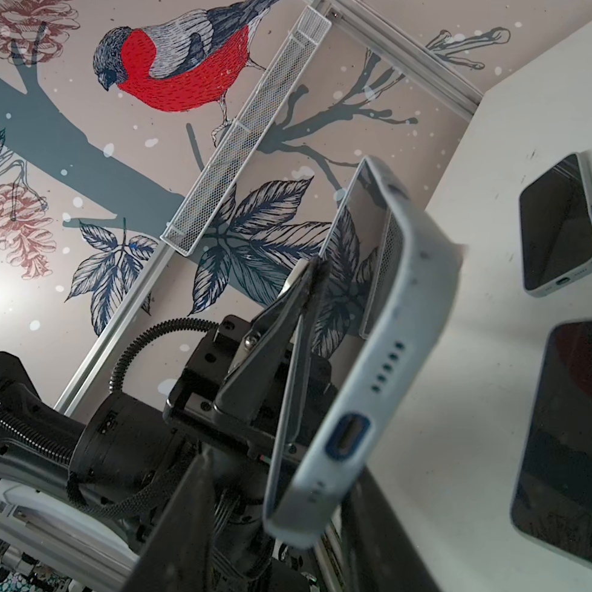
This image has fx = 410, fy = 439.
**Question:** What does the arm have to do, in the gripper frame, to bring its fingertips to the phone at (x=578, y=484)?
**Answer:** 18.8 cm right, 15.2 cm down, 10.4 cm forward

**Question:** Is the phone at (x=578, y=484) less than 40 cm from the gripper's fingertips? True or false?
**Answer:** true

